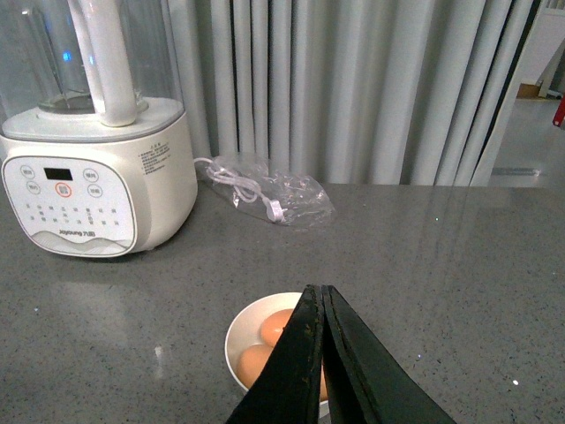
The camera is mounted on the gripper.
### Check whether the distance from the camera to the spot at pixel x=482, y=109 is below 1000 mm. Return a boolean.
True

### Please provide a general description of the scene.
A white kitchen appliance stands at the left, with a white cable in clear plastic lying beside it. Nearer the camera, a pale bowl holds several rounded, orange-brown items and is partly hidden by a dark, pointed gripper. Light grey vertical folds, resembling a curtain, form the backdrop.

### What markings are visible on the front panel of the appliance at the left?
The panel bears circular button outlines, small dark symbols and printed lettering near its lower edge.

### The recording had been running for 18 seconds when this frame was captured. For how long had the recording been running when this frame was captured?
18 seconds

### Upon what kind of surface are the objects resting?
A dark grey, speckled tabletop or countertop

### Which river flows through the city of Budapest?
The Danube

